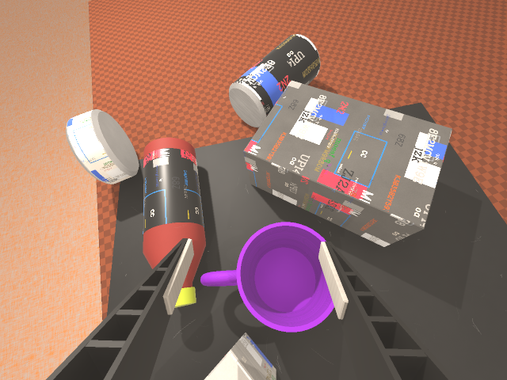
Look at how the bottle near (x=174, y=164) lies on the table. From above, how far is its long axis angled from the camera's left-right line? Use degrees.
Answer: 78
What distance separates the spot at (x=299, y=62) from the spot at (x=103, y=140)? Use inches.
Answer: 10
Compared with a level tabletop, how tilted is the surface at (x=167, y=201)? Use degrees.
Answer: 12
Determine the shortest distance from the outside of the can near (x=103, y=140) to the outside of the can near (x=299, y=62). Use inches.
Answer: 6
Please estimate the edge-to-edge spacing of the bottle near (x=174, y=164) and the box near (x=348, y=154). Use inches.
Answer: 2
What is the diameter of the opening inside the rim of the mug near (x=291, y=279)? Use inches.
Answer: 3
